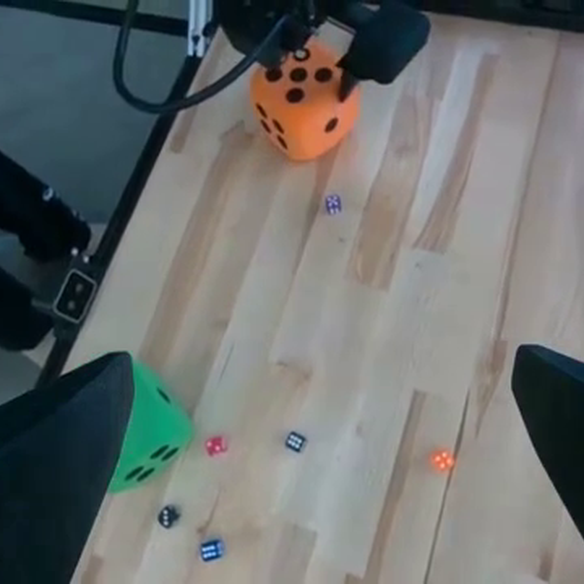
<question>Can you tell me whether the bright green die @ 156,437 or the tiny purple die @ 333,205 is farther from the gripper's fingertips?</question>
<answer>The tiny purple die</answer>
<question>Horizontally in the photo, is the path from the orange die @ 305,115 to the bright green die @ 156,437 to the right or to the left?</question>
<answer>Left</answer>
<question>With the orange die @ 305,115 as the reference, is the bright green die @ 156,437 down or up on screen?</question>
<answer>Down</answer>
